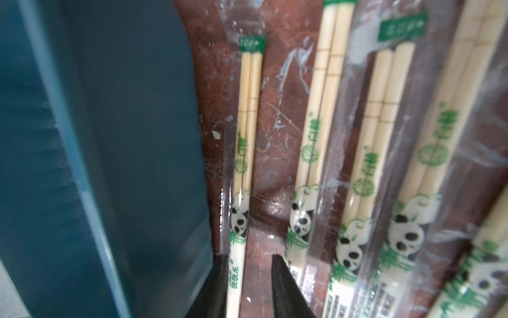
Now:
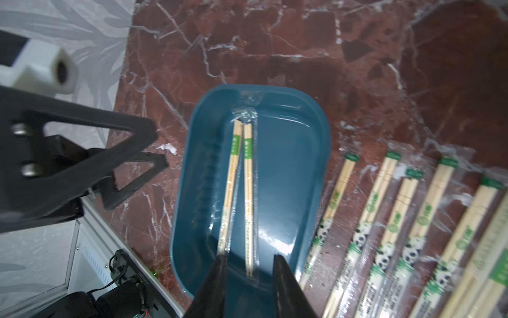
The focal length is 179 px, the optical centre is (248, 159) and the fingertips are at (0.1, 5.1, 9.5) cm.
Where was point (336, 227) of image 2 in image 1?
[260, 203]
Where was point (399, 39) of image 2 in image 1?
out of view
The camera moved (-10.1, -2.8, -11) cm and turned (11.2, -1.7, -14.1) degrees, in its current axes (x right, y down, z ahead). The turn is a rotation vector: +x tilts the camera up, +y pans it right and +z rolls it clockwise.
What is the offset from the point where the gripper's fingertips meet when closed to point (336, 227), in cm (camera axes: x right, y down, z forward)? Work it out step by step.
Same point in image 1: (260, 203)
Lens distortion: small
Corrected for the turn = (260, 203) rotated by (-11.2, 1.7, 14.1) degrees = (250, 245)
Disparity in x = 250 − 336 = -86 px
Pixels from centre = 250 − 248 = 2 px
Depth = (focal length × move right − pixels from centre × move ahead) / disparity = (179 × (-10.1) − 2 × (-11)) / (-86) = (-1807.9 − (-22)) / (-86) = -1785.9 / (-86) = 20.8 cm
Right of the camera ≈ 10.3 cm
Down from the camera ≈ 7.3 cm
From the fingertips = (right, down, depth) − fingertips = (10.3, 7.3, 20.8) − (0.1, 5.1, 9.5) = (10.2, 2.2, 11.3) cm
Between the fingers? no
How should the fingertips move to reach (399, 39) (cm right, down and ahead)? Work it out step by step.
Same point in image 1: out of view, so can't triangulate
Depth by eye ≈ 18.2 cm
Right of the camera ≈ 15.4 cm
Down from the camera ≈ -11.5 cm
From the fingertips = (right, down, depth) − fingertips = (15.4, -11.5, 18.2) − (0.1, 5.1, 9.5) = (15.3, -16.6, 8.7) cm
Between the fingers? no
